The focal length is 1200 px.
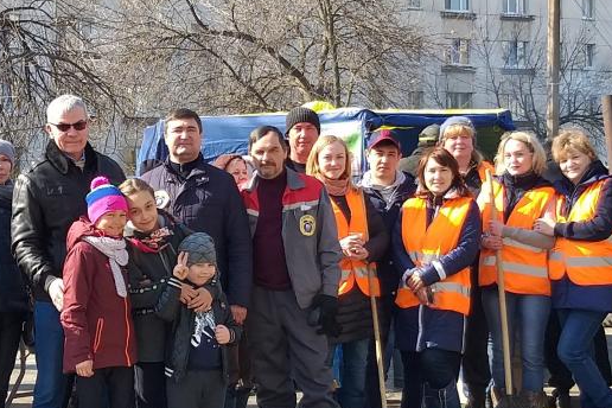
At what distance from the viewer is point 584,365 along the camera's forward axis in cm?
731

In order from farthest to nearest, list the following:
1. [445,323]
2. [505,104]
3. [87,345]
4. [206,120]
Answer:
1. [505,104]
2. [206,120]
3. [445,323]
4. [87,345]

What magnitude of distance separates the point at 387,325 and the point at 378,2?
15197 millimetres

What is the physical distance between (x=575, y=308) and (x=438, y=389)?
0.99 m

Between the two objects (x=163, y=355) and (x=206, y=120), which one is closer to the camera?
(x=163, y=355)

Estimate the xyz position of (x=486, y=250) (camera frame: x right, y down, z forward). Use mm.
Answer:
(1094, 284, 7375)

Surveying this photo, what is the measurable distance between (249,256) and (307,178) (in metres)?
0.58

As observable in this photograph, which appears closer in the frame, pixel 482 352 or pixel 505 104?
pixel 482 352

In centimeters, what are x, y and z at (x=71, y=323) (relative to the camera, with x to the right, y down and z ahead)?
(-112, 57, 572)

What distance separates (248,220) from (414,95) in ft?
68.9

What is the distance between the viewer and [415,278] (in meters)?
6.96

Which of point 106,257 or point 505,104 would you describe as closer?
point 106,257

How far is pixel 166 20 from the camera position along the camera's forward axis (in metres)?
23.0

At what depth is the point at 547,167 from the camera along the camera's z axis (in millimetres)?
7787

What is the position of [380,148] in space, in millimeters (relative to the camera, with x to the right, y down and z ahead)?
(459, -343, 7511)

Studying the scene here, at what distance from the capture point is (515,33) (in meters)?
46.6

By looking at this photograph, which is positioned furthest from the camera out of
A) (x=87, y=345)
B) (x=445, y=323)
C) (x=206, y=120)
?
(x=206, y=120)

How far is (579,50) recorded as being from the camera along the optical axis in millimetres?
47005

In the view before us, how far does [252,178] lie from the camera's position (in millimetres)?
6938

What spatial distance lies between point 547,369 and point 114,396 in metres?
4.13

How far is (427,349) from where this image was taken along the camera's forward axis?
6.98m

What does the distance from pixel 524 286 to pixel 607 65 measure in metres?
44.6

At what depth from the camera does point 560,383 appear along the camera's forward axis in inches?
338
